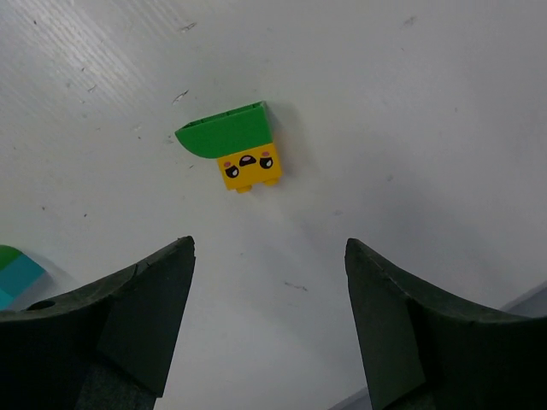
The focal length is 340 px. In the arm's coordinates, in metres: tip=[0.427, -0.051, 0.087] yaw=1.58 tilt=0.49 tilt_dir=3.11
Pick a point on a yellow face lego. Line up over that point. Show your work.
Yellow face lego: pixel (253, 166)
Going straight down, the gripper lands at: (270, 189)
Gap right in the image ~ -0.008 m
Gap up in the image ~ 0.025 m
Image right, in the arm's axes = (cos(yaw), sin(yaw)) = (cos(1.58), sin(1.58)) = (-0.009, 1.000)
Image up, in the arm's axes = (-sin(yaw), cos(yaw)) = (-1.000, -0.009)
Move = gap right * image right + gap up * image up = -0.008 * (-0.009, 1.000) + 0.025 * (-1.000, -0.009) = (-0.025, -0.008) m
Target = tip + move = (0.427, -0.051) + (-0.025, -0.008) = (0.402, -0.059) m
Length of the move = sqrt((-0.025)**2 + (-0.008)**2) = 0.026 m
Lined up to begin with (within 0.02 m)? 0.026 >= 0.02, so no
